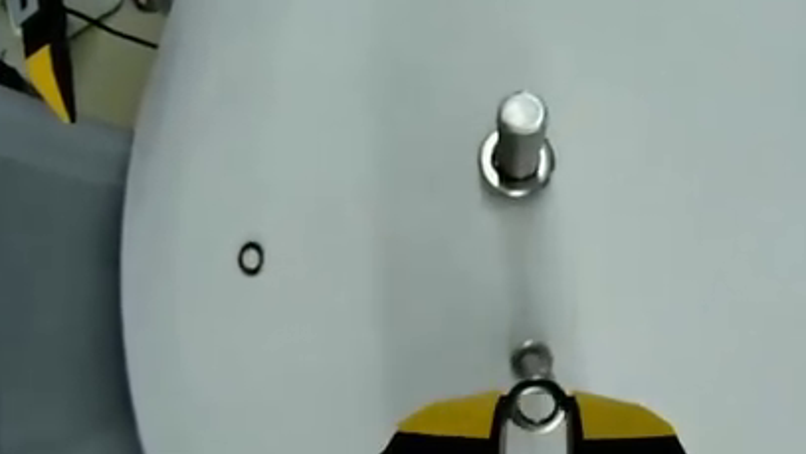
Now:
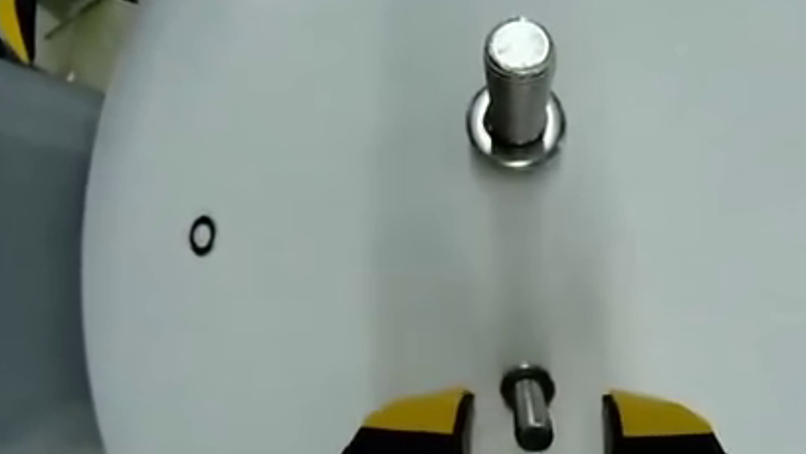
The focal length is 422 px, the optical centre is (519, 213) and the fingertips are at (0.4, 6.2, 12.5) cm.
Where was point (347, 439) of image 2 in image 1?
[382, 444]
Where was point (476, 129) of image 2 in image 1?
[485, 166]
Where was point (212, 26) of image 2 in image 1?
[240, 73]
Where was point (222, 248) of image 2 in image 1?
[268, 270]
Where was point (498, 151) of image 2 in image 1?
[503, 184]
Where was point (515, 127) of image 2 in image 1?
[518, 166]
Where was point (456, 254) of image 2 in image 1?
[472, 270]
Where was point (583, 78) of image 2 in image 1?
[566, 108]
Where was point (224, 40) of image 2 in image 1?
[253, 86]
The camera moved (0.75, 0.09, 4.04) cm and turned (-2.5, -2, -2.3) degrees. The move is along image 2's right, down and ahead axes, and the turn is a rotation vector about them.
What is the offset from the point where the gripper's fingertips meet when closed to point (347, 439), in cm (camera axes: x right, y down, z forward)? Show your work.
Match in image 1: (382, 444)
Lens distortion: too large to triangulate
Estimated depth ≈ 14.1 cm
Right of the camera ≈ -6.9 cm
Down from the camera ≈ 9.0 cm
Offset = (right, down, depth) - fingertips = (-6.9, 9.0, 14.1) - (0.4, 6.2, 12.5) = (-7.3, 2.8, 1.6) cm
Between the fingers? no
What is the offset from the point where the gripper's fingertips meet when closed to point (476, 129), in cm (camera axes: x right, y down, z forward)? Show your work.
Match in image 1: (485, 166)
Lens distortion: small
Without the rotation = (485, 166) rotated by (2.5, 2, 2.3) degrees = (502, 146)
Shift in x = 502 - 476 = 26 px
Pixels from centre = 502 - 519 = -17 px
Depth = (focal length · move right - pixels from centre · move ahead) / shift = (422 · 0.75 - (-17) · 4.04) / 26 = (316.5 - (-68.68)) / 26 = 385.18 / 26 = 14.8 cm
Right of the camera = (x - centre x) · depth / focal length = (476 - 519) · 14.8 / 422 = -1.5 cm
Down from the camera = (y - centre y) · depth / focal length = (129 - 213) · 14.8 / 422 = -2.9 cm
Offset = (right, down, depth) - fingertips = (-1.5, -2.9, 14.8) - (0.4, 6.2, 12.5) = (-1.9, -9.1, 2.3) cm
Between the fingers? no
